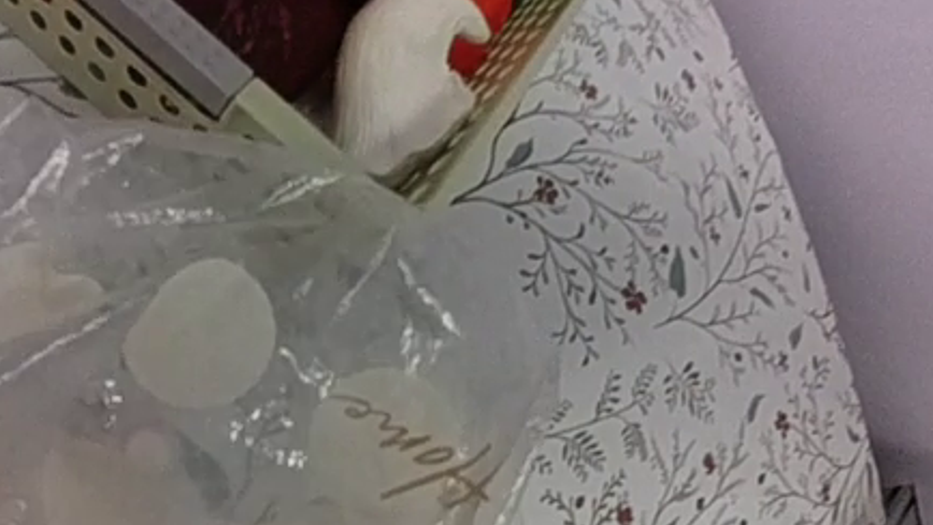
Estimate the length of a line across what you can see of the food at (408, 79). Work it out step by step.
Actual span ≈ 4.6 cm
Edges: (340, 63), (472, 94)
Span in the image = √((472 − 340)² + (94 − 63)²) = 136 px
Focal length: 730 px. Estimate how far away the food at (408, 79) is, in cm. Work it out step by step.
Depth = focal length × actual span / span in the image = 730 × 4.6 / 136 = 24.7 cm
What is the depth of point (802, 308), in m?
0.500
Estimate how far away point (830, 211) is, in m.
0.563
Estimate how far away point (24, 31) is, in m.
0.219
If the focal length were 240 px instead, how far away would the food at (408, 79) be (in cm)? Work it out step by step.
Depth = focal length × actual span / span in the image = 240 × 4.6 / 136 = 8.1 cm
